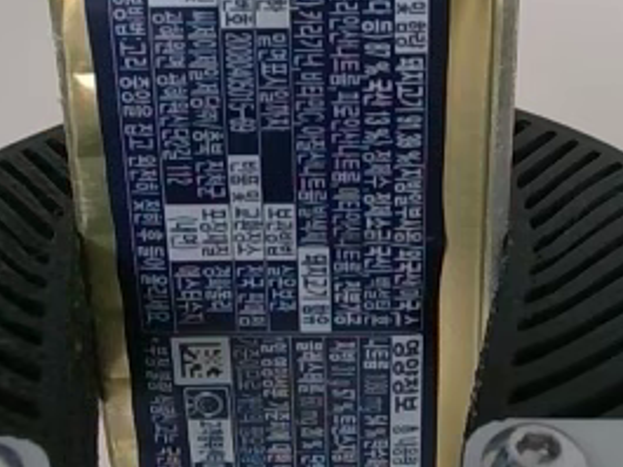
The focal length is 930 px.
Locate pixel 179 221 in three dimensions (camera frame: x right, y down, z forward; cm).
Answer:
(-1.3, -0.1, 9.7)

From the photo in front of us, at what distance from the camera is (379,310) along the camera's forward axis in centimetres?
10.1

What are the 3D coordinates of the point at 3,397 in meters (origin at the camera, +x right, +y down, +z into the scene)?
(-0.026, 0.014, 0.081)

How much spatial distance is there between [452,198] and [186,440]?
4.2 cm

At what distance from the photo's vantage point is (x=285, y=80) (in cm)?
9.0

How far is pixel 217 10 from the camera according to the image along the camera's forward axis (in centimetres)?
8.8

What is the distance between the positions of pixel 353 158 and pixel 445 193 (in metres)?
0.010

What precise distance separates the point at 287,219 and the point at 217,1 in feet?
0.077

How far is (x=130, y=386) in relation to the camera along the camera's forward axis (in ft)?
0.350

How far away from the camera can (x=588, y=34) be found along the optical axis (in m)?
0.336

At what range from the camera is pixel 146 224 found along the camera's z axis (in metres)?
0.098

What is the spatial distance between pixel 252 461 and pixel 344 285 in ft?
0.085

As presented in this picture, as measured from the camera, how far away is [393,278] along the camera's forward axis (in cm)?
9.9

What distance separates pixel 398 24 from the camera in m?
0.087

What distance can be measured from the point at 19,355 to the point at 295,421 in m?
0.035

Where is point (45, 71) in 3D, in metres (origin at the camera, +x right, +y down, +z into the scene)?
(-0.087, -0.054, 0.305)

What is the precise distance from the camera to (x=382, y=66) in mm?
89

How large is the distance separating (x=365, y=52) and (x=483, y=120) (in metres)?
0.014
